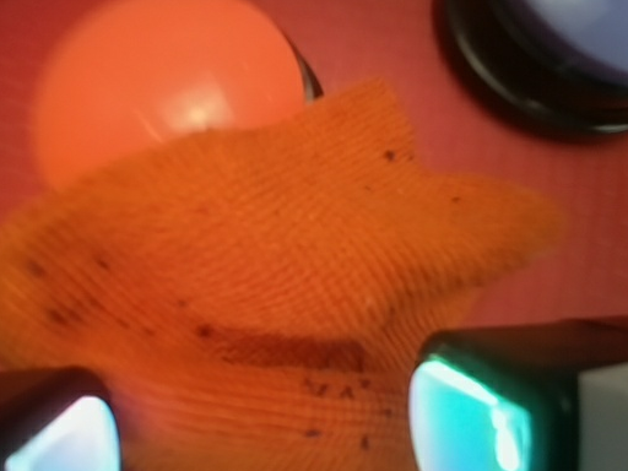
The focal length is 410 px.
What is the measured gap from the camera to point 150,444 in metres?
0.067

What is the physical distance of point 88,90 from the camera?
94 millimetres

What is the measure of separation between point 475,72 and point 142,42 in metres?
0.104

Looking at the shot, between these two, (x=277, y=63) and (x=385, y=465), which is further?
(x=277, y=63)

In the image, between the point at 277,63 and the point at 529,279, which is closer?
the point at 277,63

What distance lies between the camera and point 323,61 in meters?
0.135

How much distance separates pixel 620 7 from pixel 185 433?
14.9cm

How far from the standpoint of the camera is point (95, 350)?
68 millimetres

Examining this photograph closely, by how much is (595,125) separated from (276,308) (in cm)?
11.6

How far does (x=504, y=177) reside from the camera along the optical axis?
0.437ft

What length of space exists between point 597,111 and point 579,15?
0.097ft

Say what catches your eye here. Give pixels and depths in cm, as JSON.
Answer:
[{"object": "cloth", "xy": [264, 328], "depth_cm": 7.4}]

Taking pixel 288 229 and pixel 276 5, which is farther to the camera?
pixel 276 5

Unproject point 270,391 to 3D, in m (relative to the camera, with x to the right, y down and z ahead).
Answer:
(-0.008, 0.028, 0.070)

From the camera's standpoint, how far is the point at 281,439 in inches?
2.71

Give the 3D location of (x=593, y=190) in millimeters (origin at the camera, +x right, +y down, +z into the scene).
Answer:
(90, -15, 135)

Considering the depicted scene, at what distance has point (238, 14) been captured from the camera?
3.90 inches

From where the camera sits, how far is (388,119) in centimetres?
9.6
